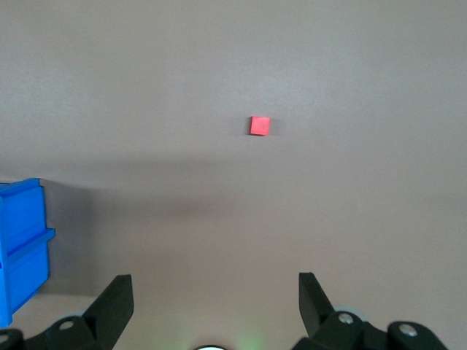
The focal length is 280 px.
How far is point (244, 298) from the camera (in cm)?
67.4
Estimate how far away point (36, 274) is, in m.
0.603
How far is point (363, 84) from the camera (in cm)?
58.2
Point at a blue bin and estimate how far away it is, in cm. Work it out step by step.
Position in the image: (25, 233)
Opposite edges: (27, 180), (27, 300)
Apparent size = 300 − 180 = 120 px
Real size ≈ 24.8 cm
Distance from the camera = focal length × real size / apparent size = 280 × 24.8 / 120 = 57.9 cm
